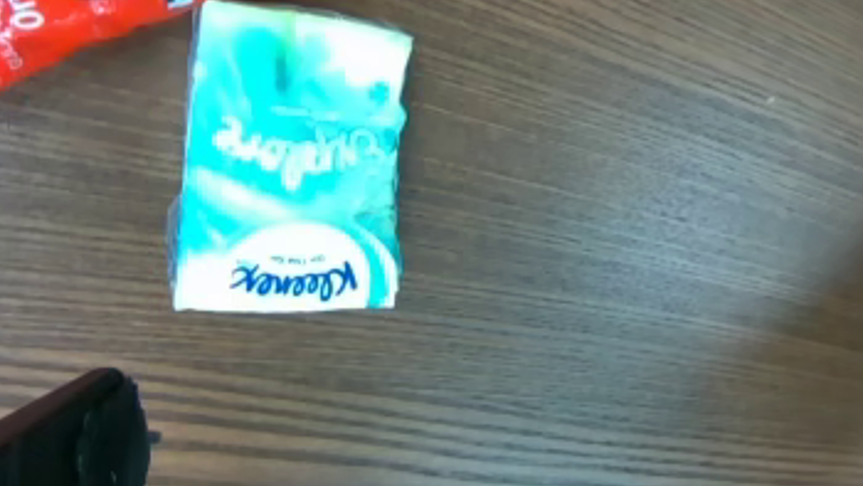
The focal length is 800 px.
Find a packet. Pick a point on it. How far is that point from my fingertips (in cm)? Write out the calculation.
Where the fingertips would meet: at (536, 411), depth ≈ 9.5 cm
Packet: at (282, 220), depth ≈ 18.7 cm
Ahead = object depth - fingertip depth = 18.7 - 9.5 = 9.2 cm
Right of the fingertips ≈ -6.0 cm
Down from the fingertips ≈ -1.2 cm
Total distance = √(ahead² + right² + down²) = √(9.2² + (-6.0)² + (-1.2)²) = 11.0 cm
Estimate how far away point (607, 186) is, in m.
0.270
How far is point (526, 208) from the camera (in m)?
0.256
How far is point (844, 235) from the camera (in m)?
0.331
